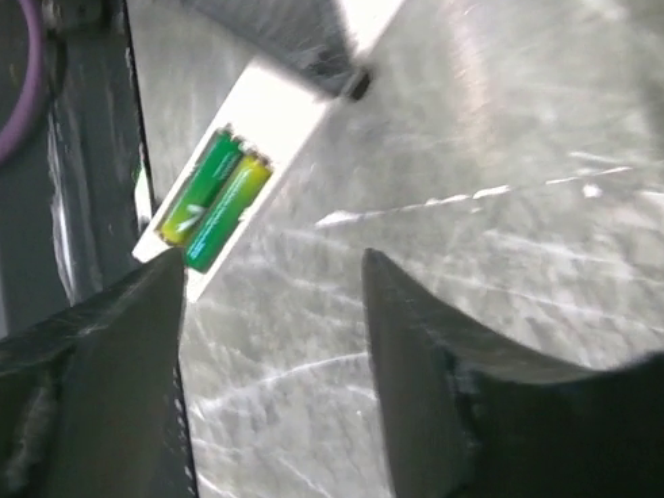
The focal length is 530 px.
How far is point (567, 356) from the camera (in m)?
0.286
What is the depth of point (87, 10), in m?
0.355
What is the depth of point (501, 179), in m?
0.299
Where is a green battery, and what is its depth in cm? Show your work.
Position in the image: (252, 172)
Edge pixels: (190, 267), (261, 160)
Span in pixels = sqrt((261 - 190)**2 + (267 - 160)**2) = 128 px
Actual span ~ 4.4 cm
Depth = focal length * actual span / span in pixels = 530 * 4.4 / 128 = 18.2 cm
